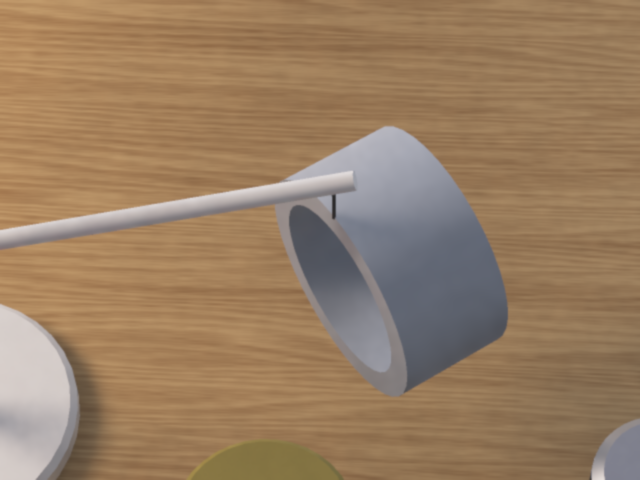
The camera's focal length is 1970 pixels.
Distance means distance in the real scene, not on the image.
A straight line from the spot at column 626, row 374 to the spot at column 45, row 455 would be 264 mm long.
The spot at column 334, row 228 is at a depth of 758 mm.
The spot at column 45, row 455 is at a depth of 863 mm.
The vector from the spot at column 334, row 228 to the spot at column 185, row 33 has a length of 278 mm.
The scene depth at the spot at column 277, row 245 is 936 mm.
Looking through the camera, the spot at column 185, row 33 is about 1006 mm away.
